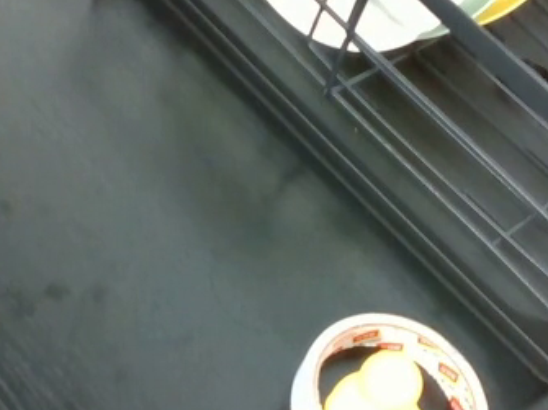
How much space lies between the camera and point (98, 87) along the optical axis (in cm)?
55.6

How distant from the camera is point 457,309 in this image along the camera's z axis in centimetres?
53.3

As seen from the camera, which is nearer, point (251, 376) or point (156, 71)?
point (251, 376)

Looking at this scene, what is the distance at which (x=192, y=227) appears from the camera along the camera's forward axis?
519 mm

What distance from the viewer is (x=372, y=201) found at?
55.8 cm

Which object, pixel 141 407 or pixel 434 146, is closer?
pixel 141 407

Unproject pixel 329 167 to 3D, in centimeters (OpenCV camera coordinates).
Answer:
(3.2, -2.1, 56.9)

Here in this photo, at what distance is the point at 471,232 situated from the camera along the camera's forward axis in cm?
54.0

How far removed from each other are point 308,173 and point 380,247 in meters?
0.059

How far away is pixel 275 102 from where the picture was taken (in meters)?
0.581

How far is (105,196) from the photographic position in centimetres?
51.5

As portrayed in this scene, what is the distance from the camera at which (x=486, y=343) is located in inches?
20.57

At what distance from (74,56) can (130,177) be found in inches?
3.35

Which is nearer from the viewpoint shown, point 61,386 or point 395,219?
point 61,386

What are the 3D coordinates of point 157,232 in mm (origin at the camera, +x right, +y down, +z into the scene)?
(-60, 14, 511)

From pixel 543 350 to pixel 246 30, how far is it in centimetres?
24.7

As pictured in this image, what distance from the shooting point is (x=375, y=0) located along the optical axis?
60.1 cm

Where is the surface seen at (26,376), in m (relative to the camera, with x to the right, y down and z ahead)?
(-0.112, 0.077, 0.441)

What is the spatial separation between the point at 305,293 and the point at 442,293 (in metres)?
0.079

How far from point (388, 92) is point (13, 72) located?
215 millimetres

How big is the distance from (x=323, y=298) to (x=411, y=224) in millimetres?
68
